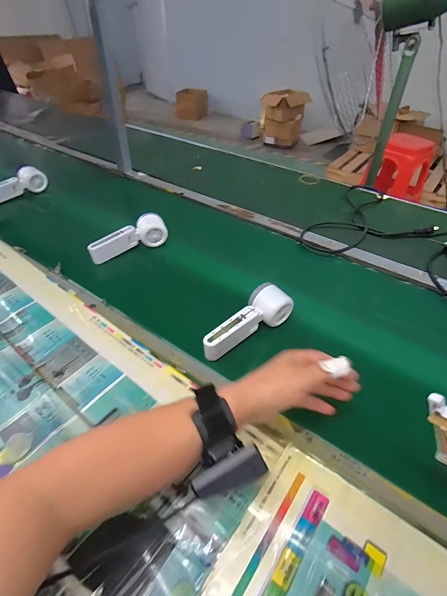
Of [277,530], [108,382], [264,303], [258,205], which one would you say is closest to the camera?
[277,530]

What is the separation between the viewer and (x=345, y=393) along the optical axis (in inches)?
15.19

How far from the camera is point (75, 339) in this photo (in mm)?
512

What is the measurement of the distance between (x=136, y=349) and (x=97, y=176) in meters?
0.786

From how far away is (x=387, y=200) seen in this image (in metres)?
0.898

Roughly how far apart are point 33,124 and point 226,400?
1.550 meters

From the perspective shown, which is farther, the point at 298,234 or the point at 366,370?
the point at 298,234

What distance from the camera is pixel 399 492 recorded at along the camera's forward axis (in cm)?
36.4

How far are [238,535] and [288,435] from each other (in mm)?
123

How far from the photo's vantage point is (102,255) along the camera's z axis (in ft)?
2.208

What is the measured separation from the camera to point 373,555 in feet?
1.044

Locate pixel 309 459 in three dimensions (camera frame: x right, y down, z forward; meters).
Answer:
(0.098, 0.185, 0.378)

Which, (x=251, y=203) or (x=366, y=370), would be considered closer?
(x=366, y=370)

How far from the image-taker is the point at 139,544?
12.61 inches

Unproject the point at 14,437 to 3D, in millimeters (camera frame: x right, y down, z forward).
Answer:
(-252, 168, 398)

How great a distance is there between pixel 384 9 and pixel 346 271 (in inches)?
34.77

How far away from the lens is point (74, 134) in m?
1.277

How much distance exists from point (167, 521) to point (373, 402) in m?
0.351

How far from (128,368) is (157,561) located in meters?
0.230

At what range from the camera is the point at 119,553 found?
316mm

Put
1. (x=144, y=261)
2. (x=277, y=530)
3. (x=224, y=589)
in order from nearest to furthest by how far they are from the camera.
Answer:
(x=224, y=589)
(x=277, y=530)
(x=144, y=261)

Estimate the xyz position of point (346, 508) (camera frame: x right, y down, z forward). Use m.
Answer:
(0.128, 0.219, 0.344)

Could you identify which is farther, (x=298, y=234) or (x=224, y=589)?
(x=298, y=234)
